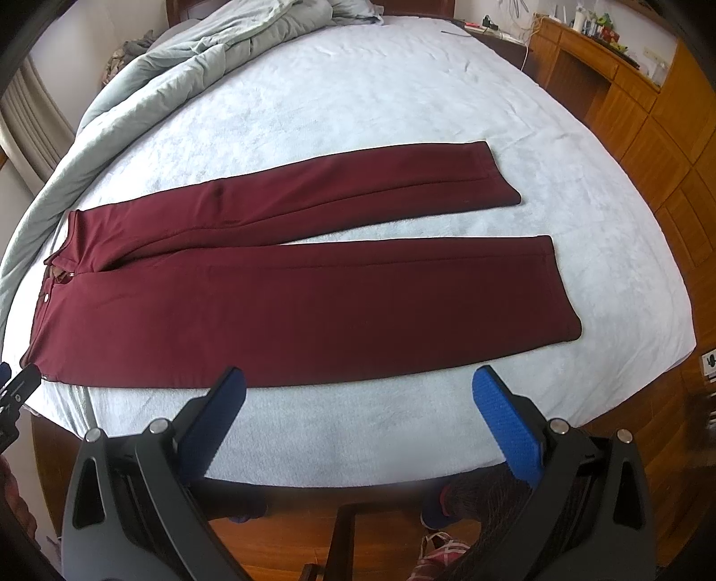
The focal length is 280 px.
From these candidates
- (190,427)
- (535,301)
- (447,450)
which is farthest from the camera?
(535,301)

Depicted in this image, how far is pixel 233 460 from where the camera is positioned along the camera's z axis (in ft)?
0.703

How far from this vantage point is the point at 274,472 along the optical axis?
8.32 inches

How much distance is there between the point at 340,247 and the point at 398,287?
0.255ft

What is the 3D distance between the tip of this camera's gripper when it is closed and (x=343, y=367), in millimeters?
121

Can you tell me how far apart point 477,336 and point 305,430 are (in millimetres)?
188

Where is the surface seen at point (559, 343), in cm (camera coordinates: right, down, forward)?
(22.0, 5.5, 23.9)

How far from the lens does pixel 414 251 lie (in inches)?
11.35

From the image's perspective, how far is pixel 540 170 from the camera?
35.0cm

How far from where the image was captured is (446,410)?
230 millimetres

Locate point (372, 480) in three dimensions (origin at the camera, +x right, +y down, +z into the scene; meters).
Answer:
(0.012, 0.174, 0.210)

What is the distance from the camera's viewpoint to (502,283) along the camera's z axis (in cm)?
26.8

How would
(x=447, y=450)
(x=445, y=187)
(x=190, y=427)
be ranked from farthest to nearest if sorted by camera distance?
(x=445, y=187), (x=447, y=450), (x=190, y=427)

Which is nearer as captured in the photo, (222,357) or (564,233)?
(222,357)

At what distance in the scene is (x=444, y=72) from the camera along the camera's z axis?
1.774 feet

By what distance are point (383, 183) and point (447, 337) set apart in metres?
0.210

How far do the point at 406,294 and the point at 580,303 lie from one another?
0.737 ft

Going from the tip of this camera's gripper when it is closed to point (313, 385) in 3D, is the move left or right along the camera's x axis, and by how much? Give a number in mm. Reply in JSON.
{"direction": "left", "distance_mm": 45}

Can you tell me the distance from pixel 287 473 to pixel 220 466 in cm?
7.3

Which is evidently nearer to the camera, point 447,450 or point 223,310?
point 447,450

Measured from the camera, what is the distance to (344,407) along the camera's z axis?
0.236m

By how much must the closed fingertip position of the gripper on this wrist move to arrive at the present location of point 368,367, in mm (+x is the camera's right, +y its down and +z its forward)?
(7, 31, 115)

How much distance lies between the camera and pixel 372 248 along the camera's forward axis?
0.959ft

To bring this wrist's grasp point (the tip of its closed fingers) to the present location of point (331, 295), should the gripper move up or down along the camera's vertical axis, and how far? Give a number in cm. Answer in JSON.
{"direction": "up", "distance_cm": 3.4}

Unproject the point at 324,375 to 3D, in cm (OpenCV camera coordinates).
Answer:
(-3.3, 7.6, 24.2)

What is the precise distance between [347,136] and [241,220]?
0.765 ft

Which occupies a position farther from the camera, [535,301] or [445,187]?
[445,187]
